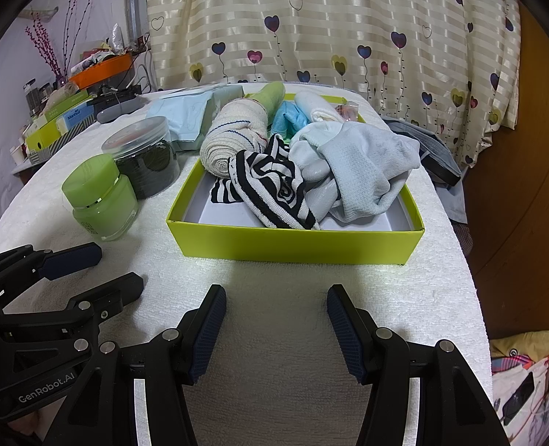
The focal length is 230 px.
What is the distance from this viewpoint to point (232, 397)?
0.084 m

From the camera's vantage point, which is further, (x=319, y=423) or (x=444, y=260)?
(x=444, y=260)

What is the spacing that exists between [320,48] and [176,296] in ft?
2.520

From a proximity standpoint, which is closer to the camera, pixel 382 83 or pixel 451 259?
pixel 451 259

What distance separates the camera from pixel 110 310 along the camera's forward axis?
0.091 m

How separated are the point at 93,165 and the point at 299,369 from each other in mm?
198

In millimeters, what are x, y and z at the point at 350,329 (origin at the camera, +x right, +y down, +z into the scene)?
(30, 42, 79)

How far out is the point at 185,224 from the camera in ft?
0.383

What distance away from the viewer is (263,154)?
5.64 inches

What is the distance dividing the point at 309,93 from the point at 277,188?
0.193 m

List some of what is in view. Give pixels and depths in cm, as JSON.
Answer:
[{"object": "lime-green box", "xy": [294, 244], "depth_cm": 12.1}, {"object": "pale blue packet", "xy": [185, 113], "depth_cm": 21.0}, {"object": "pale blue sock", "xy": [364, 168], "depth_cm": 11.9}, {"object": "white-and-blue roll", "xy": [316, 105], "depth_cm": 20.1}, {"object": "white towelling tabletop", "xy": [276, 281], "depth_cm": 13.0}, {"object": "black-and-white striped sock", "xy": [272, 190], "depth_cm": 11.2}]

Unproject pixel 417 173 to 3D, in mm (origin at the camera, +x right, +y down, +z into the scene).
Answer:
(158, -56, 211)

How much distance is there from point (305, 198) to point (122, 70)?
39.06 inches

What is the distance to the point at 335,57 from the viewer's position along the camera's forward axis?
57.8 centimetres

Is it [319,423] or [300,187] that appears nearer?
[319,423]

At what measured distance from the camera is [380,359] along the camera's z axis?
6.2cm

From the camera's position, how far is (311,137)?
0.172 m

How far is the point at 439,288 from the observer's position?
0.118 metres
